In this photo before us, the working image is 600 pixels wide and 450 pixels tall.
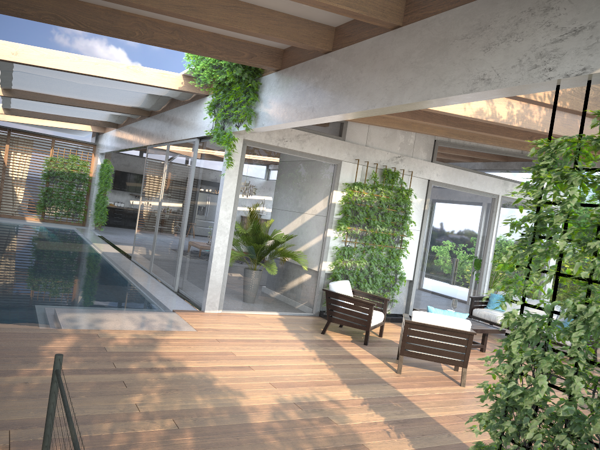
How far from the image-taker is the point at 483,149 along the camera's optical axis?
406 inches

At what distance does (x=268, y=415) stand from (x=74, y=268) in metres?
7.51

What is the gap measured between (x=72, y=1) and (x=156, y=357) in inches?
147

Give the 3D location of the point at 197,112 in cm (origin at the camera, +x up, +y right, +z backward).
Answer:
(200, -182, -921)

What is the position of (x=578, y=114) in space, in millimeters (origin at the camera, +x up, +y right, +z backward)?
(1308, 3300, -6155)

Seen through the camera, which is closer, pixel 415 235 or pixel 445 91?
pixel 445 91

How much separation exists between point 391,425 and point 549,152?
261 centimetres

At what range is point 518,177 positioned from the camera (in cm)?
1097

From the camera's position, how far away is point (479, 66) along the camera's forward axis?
367cm

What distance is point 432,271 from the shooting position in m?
10.0

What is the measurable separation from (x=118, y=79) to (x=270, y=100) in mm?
2917

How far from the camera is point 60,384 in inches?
82.8

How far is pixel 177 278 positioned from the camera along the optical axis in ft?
30.0

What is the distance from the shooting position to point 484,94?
12.1ft

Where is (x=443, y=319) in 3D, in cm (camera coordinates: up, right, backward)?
(-108, 163, -592)

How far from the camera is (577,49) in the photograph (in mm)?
3040

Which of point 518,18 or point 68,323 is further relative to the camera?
point 68,323

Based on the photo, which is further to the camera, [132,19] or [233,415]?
[132,19]

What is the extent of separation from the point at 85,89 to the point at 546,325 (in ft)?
32.3

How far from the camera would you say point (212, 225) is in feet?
26.8

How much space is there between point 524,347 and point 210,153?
647 centimetres

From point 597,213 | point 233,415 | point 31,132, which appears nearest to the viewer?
point 597,213

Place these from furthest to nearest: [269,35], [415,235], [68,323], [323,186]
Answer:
1. [415,235]
2. [323,186]
3. [68,323]
4. [269,35]
